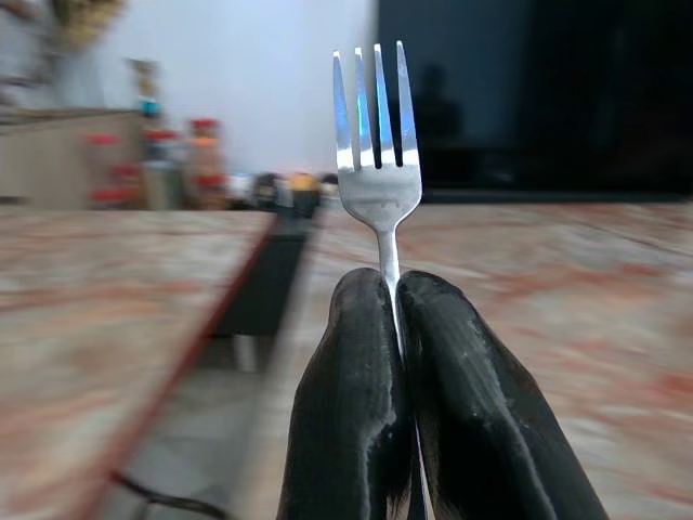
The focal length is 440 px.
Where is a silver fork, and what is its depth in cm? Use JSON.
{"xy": [381, 195], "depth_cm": 12.1}
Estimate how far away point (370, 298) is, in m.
0.080
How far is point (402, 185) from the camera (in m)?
0.120
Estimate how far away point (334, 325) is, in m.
0.078
